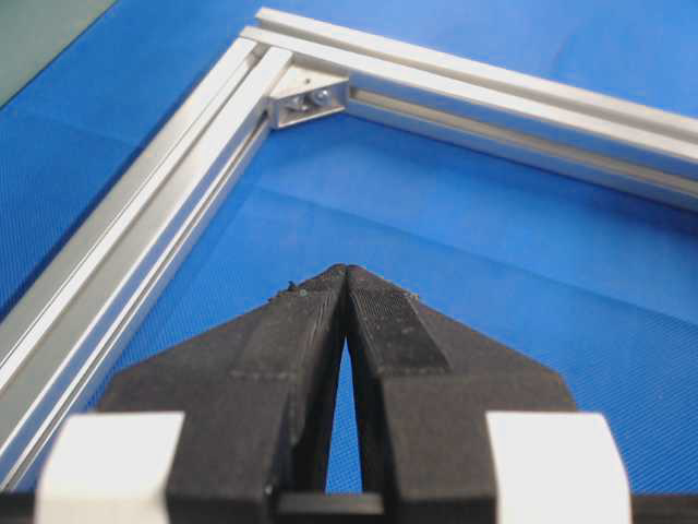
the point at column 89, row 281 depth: 25.2 centimeters
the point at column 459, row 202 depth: 30.3 centimeters
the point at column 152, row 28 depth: 38.2 centimeters
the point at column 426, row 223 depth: 29.5 centimeters
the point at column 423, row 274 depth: 27.7 centimeters
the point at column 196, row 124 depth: 30.5 centimeters
